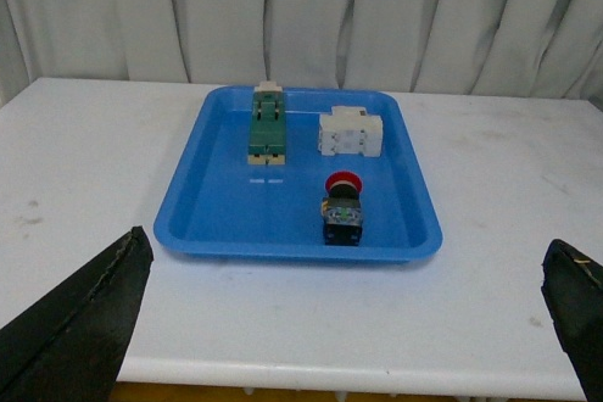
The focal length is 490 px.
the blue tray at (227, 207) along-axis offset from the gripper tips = 33.0 centimetres
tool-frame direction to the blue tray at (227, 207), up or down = down
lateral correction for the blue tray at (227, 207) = left
